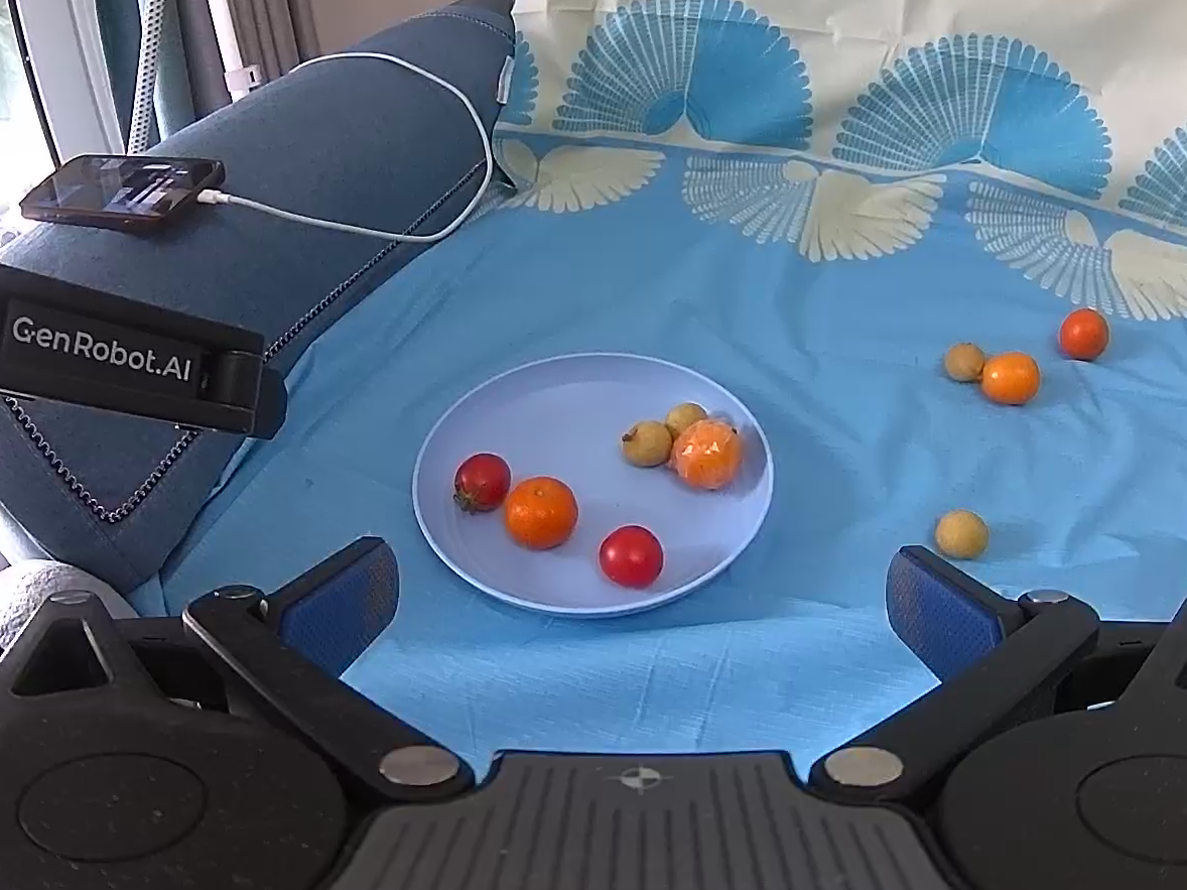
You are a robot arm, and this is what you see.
If only the right half of the picture were kept, would the yellowish fruit at (961, 533) be cropped out?
no

Would the yellowish fruit at (961, 533) be left of centre in a horizontally flipped copy of this image?
yes

